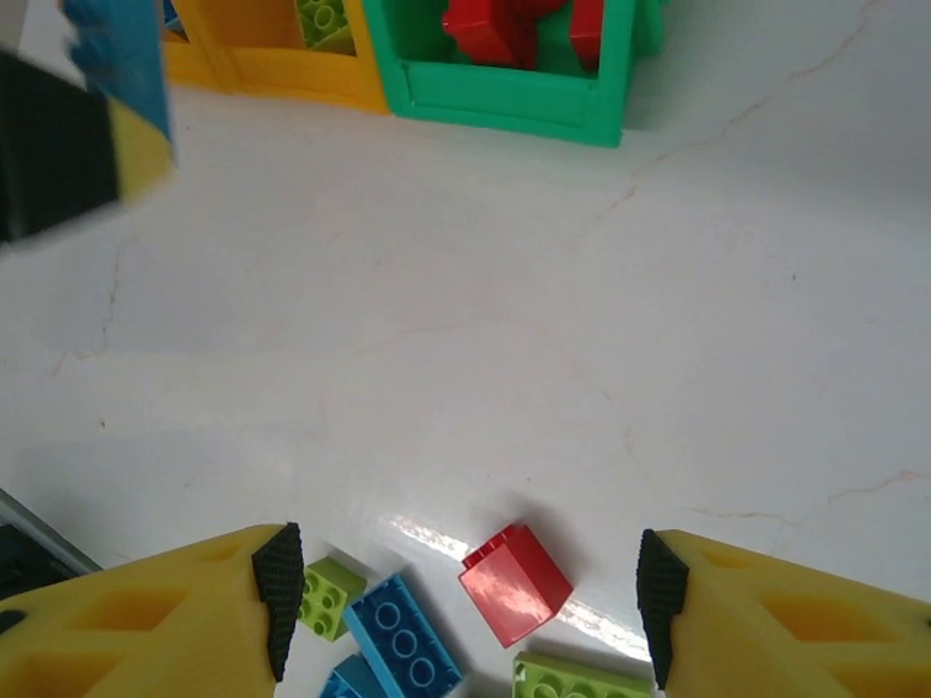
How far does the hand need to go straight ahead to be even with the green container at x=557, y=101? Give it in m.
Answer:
0.201 meters.
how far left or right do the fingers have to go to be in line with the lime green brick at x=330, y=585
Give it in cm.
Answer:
7.6 centimeters to the left.
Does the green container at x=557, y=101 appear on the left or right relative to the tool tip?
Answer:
Right.
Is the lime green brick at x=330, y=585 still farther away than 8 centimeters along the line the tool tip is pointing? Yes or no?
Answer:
Yes.
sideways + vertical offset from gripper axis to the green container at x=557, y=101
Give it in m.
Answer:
0.038 meters to the right and 0.057 meters up.
